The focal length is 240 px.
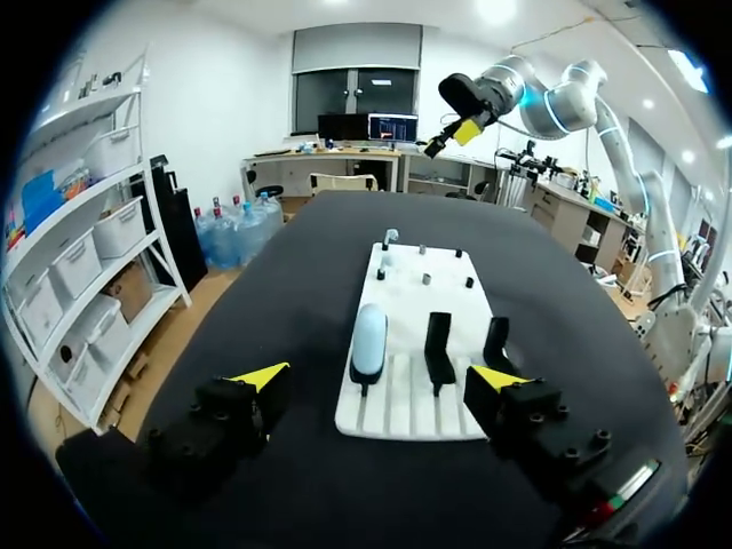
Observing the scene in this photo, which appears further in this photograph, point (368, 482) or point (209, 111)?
point (209, 111)

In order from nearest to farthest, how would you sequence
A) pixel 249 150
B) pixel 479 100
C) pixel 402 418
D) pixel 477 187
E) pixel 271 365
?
pixel 402 418, pixel 271 365, pixel 479 100, pixel 477 187, pixel 249 150

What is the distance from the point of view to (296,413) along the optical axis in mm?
167

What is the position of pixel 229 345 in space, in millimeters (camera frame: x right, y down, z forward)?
(-157, 71, 214)

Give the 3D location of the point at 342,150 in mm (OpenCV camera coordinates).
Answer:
(-335, -1239, 2067)

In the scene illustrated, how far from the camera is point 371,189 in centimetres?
145.9

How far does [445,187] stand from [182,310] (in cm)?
272.8

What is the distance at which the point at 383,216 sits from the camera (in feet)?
1.719

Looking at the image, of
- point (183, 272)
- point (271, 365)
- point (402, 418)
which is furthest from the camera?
point (183, 272)

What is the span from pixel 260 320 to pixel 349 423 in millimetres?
158

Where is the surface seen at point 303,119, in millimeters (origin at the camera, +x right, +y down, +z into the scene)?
(-951, -2061, 2509)

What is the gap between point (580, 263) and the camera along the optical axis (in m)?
0.412

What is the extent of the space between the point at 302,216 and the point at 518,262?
45.8cm

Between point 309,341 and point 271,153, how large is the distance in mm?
2601

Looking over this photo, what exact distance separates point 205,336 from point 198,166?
2.110 metres

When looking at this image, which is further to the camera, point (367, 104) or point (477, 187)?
point (367, 104)

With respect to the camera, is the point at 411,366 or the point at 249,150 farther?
the point at 249,150

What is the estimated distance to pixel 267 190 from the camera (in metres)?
2.010

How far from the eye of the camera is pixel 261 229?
4.875ft

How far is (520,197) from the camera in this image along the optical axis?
83.60 inches

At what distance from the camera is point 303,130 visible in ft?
8.517

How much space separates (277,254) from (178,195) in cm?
141.7

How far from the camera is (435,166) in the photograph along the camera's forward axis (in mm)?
2536
